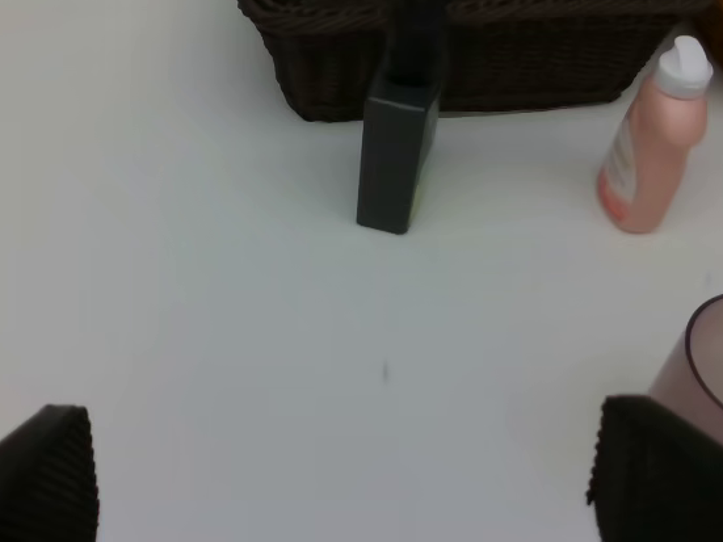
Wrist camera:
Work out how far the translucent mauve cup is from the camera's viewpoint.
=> It's roughly 0.32 meters from the lens.
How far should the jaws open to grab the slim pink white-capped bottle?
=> Something like 0.04 meters.
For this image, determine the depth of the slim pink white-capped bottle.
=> Maybe 0.46 meters.
